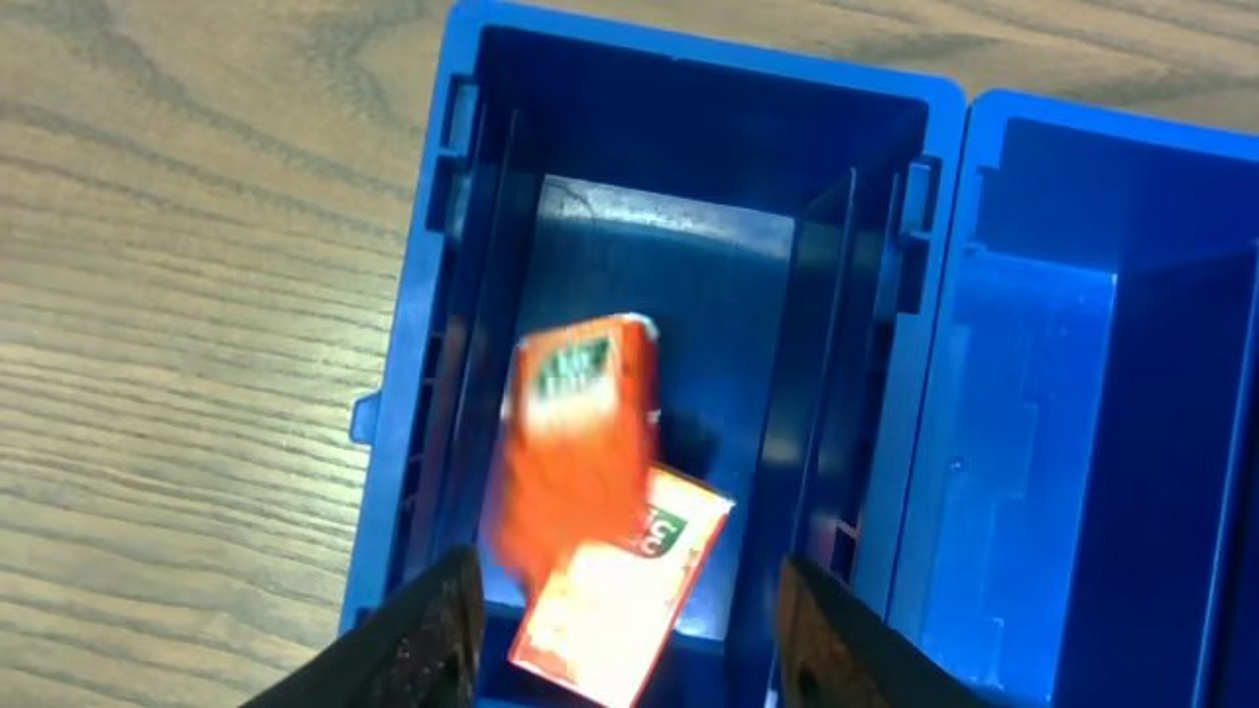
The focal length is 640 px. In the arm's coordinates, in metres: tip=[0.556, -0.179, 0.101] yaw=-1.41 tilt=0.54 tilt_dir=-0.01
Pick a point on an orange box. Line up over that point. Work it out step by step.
Orange box: at (600, 616)
Going straight down, the gripper lands at: (608, 515)
Offset right in the image ≈ -0.002 m
Offset up in the image ≈ -0.028 m
Image right, in the arm's axes = (cos(yaw), sin(yaw)) = (cos(-1.41), sin(-1.41)) = (0.160, -0.987)
Image up, in the arm's axes = (-sin(yaw), cos(yaw)) = (0.987, 0.160)
Move = offset right × image right + offset up × image up = -0.002 × (0.160, -0.987) + (-0.028) × (0.987, 0.160) = (-0.028, -0.003) m
Goal = tip + move = (0.556, -0.179) + (-0.028, -0.003) = (0.528, -0.182) m
Length of the move = √((-0.028)² + (-0.003)²) = 0.028 m
Lined up to begin with (within 0.02 m)? 0.028 ≥ 0.02, so no
